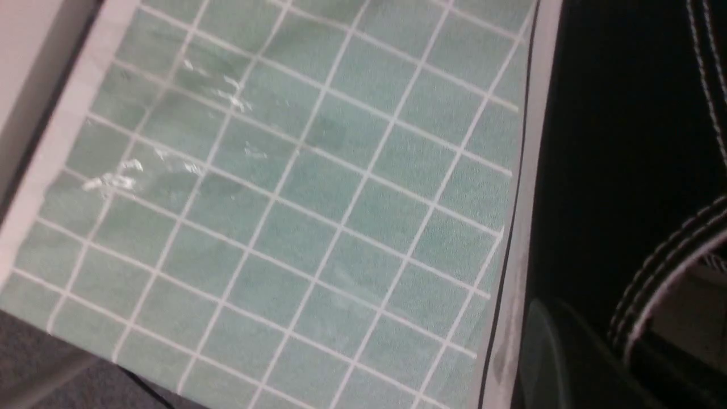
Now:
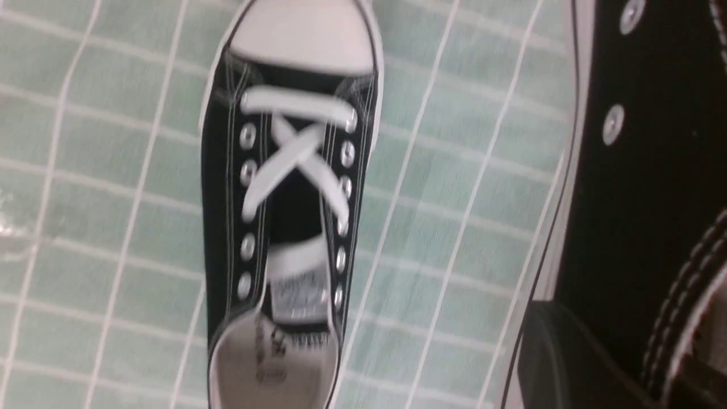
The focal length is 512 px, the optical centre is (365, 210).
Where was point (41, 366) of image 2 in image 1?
[275, 257]
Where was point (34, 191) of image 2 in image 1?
[308, 102]
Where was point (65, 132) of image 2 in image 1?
[346, 56]
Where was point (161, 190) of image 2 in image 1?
[411, 120]
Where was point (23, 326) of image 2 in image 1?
[269, 219]
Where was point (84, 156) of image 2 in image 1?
[356, 79]
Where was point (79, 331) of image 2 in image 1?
[314, 232]
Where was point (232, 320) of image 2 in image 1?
moved
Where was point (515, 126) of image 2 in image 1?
out of view
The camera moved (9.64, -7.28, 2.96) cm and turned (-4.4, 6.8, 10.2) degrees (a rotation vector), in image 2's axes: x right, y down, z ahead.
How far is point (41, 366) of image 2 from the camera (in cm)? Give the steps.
In image 1: (275, 257)
Lens distortion: small
Corrected for the turn = (275, 257) rotated by (4.4, -6.8, -10.2) degrees = (218, 239)
Shift in x = 218 − 41 = 177 px
Pixels from centre = 218 − 365 = -147 px
Depth = (focal length × move right − pixels from centre × move ahead) ÷ shift = (512 × 9.64 − (-147) × 2.96) ÷ 177 = (4935.68 − (-435.12)) ÷ 177 = 5370.8 ÷ 177 = 30.3 cm
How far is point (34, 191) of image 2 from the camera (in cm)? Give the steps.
In image 1: (308, 102)
Lens distortion: small
Corrected for the turn = (308, 102) rotated by (4.4, -6.8, -10.2) degrees = (221, 75)
Shift in x = 221 − 34 = 187 px
Pixels from centre = 221 − 365 = -144 px
Depth = (focal length × move right − pixels from centre × move ahead) ÷ shift = (512 × 9.64 − (-144) × 2.96) ÷ 187 = (4935.68 − (-426.24)) ÷ 187 = 5361.92 ÷ 187 = 28.7 cm
